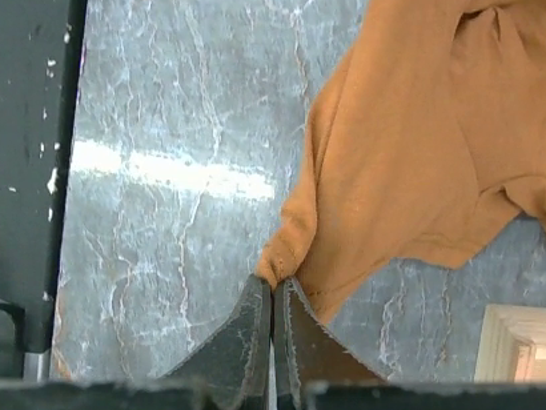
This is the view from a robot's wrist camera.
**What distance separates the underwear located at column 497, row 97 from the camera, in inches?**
9.2 in

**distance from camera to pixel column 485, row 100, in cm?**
23.3 cm

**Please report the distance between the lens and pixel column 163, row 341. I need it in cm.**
28.3 cm

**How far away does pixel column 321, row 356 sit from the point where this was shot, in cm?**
8.8 cm

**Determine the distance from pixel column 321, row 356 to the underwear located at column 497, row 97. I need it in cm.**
18.9 cm

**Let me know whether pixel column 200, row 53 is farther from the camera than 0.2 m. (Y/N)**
Y

